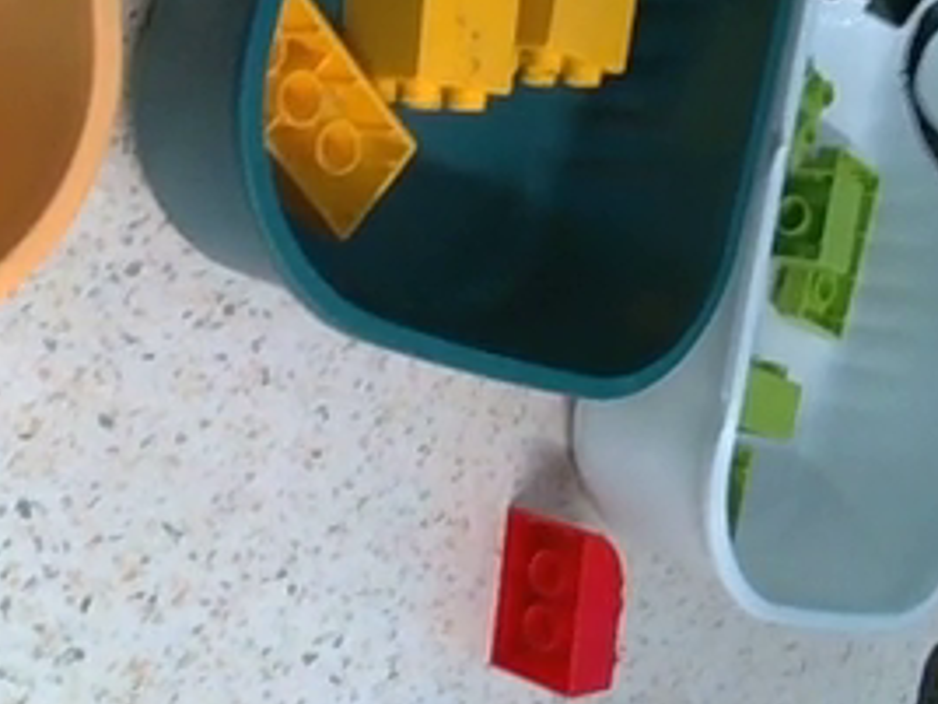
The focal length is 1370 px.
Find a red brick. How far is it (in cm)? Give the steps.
Location: (561, 600)
Edges: (548, 692), (569, 518)
Size in the image = √((569 − 548)² + (692 − 518)²) = 175 px
Physical size ≈ 5.1 cm
Depth = focal length × physical size ÷ size in the image = 1370 × 5.1 ÷ 175 = 39.9 cm
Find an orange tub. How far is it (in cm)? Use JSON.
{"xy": [36, 75], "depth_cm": 24.2}
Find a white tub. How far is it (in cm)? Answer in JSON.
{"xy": [859, 534], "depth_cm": 47.9}
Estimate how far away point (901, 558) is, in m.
0.46
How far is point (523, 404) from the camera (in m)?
0.41
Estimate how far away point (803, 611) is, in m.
0.39
